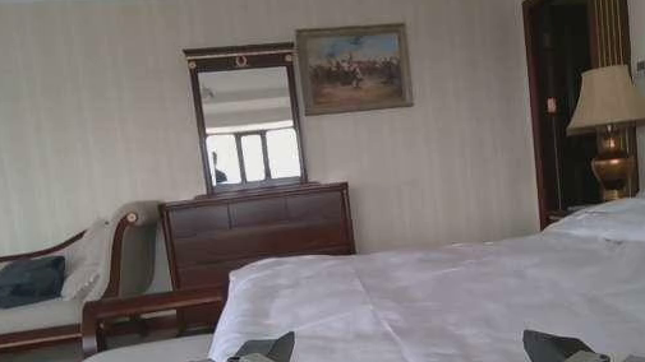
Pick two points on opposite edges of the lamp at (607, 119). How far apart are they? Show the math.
Physical size ≈ 59.1 cm
Opposite edges: (582, 73), (634, 168)
Apparent size = √((634 - 582)² + (168 - 73)²) = 108 px
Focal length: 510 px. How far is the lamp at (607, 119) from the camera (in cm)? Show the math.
Distance from the camera = focal length × physical size / apparent size = 510 × 59.1 / 108 = 279.1 cm
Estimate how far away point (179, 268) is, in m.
3.06
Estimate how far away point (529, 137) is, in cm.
399.3
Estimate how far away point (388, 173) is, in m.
3.79
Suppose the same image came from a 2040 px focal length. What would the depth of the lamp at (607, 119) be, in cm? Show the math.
Distance from the camera = focal length × physical size / apparent size = 2040 × 59.1 / 108 = 1116.3 cm
